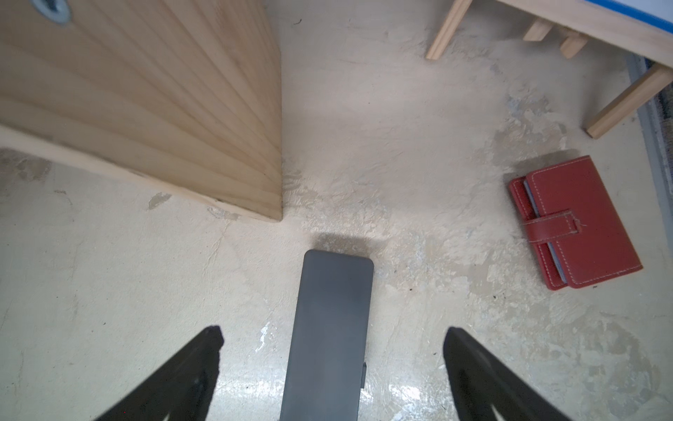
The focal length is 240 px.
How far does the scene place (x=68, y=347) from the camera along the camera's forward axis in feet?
0.864

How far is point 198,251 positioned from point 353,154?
20.2cm

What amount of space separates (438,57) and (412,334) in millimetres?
283

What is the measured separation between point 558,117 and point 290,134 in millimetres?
295

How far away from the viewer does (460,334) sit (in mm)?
87

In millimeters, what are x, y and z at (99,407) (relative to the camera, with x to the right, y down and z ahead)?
(-248, 197, 251)

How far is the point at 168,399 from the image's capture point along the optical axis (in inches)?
2.62

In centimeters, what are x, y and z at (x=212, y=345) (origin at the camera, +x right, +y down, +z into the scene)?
(-4.5, 4.8, 9.0)

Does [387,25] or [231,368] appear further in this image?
[387,25]

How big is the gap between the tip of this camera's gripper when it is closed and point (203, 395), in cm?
4.9

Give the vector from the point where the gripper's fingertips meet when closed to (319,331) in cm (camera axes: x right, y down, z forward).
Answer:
(-1.3, 5.6, 12.5)

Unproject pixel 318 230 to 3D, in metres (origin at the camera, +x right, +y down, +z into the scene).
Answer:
(-0.015, 0.022, 0.259)

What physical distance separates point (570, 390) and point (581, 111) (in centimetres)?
26.1

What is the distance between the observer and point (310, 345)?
0.219 meters

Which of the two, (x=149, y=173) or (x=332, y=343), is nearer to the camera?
(x=149, y=173)

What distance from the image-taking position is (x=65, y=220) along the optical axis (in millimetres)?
288

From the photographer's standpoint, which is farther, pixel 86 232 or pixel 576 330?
pixel 86 232

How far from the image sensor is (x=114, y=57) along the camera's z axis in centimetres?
8.1

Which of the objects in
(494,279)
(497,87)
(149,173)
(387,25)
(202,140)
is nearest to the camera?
(149,173)

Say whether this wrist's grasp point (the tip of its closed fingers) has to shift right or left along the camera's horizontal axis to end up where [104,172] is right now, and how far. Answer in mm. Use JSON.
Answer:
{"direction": "left", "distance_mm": 82}

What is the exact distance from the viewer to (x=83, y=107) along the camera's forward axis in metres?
0.071

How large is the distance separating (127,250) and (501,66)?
0.475 meters

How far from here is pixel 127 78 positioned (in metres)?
0.086

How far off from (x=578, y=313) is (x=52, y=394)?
0.552 metres

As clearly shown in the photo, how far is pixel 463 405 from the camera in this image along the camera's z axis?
0.272ft

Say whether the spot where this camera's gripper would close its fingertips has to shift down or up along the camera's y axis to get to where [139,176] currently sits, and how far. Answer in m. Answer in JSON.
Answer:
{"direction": "up", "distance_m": 0.062}

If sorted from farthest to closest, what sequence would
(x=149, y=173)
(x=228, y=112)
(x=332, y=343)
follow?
(x=332, y=343), (x=228, y=112), (x=149, y=173)
